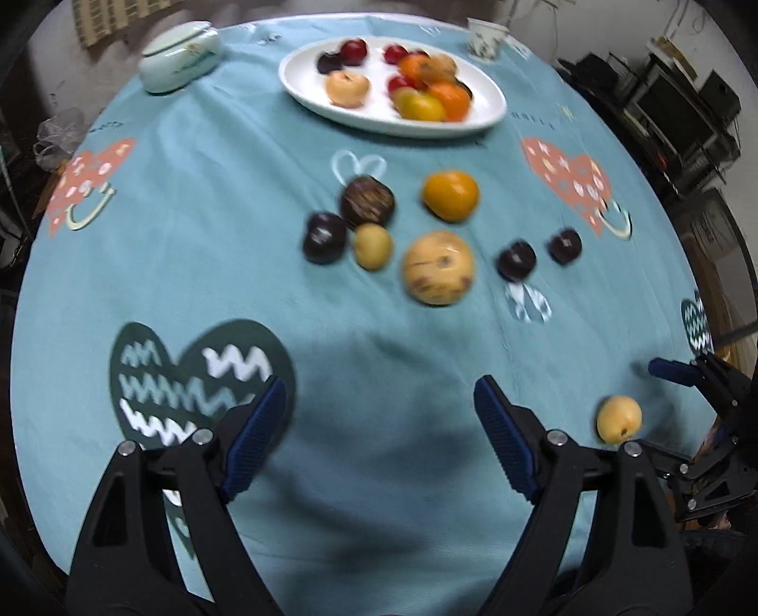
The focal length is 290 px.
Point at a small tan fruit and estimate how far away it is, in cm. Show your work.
Position in the image: (372, 244)
Edges: (369, 270), (376, 224)
Apparent size = sqrt((376 - 369)**2 + (270 - 224)**2) = 47 px
Actual size ~ 2.9 cm
Distance = focal length * actual size / apparent size = 290 * 2.9 / 47 = 17.9 cm
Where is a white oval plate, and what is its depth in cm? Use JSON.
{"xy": [298, 76], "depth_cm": 24.7}
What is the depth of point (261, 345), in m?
0.160
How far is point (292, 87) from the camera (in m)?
0.208
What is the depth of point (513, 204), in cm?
22.9
